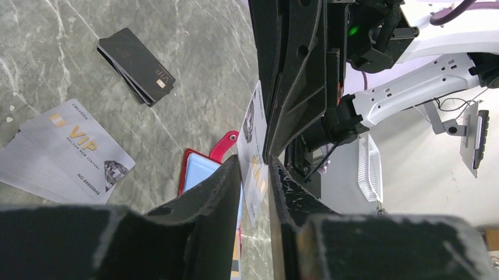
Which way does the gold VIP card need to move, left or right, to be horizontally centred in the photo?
right
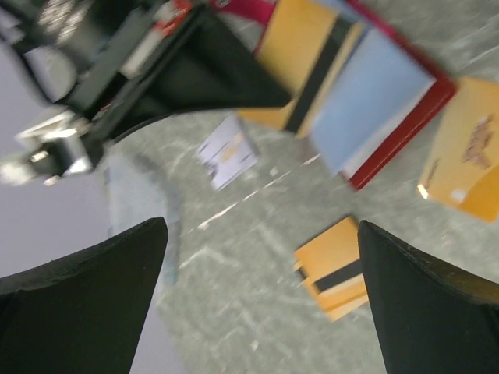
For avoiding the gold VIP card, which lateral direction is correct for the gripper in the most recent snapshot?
left
